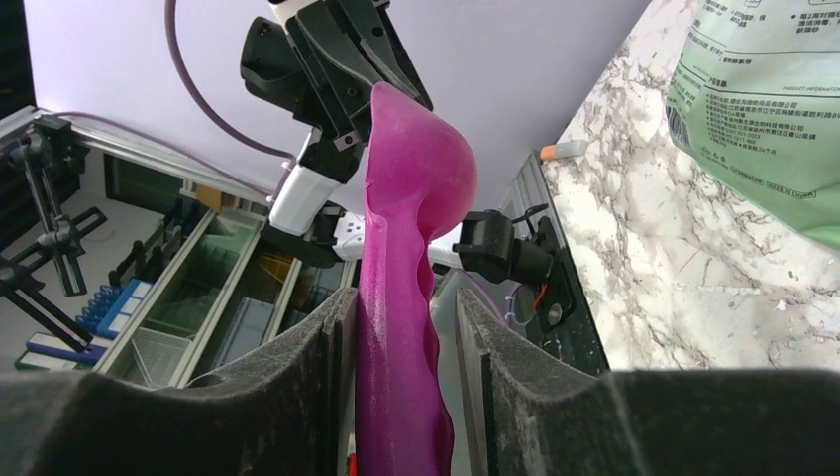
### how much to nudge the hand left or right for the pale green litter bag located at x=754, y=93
Estimate: 221mm right.

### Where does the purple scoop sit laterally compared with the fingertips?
5mm right or so.

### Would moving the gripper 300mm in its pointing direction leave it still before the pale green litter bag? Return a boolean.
False

